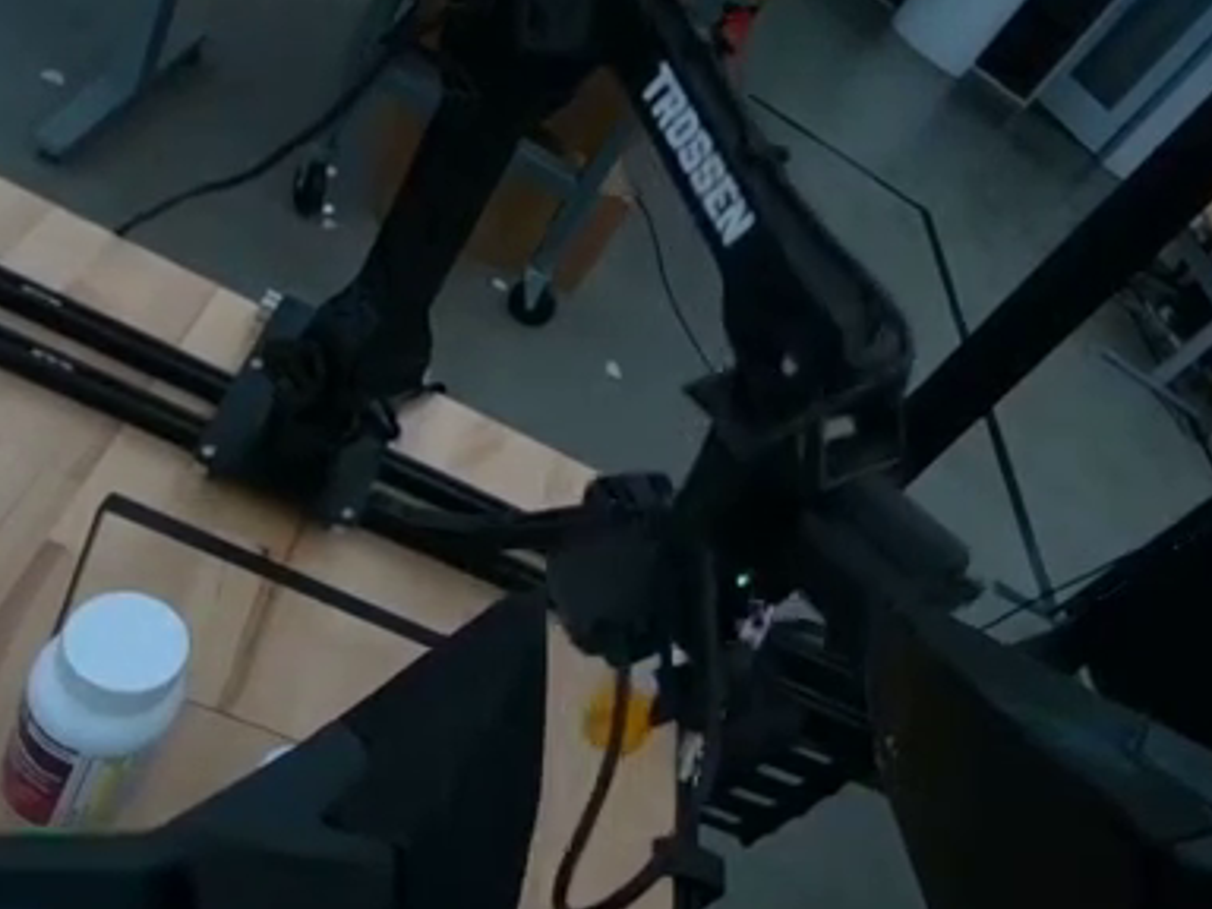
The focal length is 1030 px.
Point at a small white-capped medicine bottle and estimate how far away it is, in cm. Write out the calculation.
Location: (105, 686)
Endpoints: (26, 687), (164, 733)
Apparent size = √((164 − 26)² + (733 − 687)²) = 145 px
Physical size ≈ 6.3 cm
Distance from the camera = focal length × physical size ÷ apparent size = 1030 × 6.3 ÷ 145 = 44.8 cm
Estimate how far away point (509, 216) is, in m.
2.713
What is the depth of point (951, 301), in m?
4.514
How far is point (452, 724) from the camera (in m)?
0.073
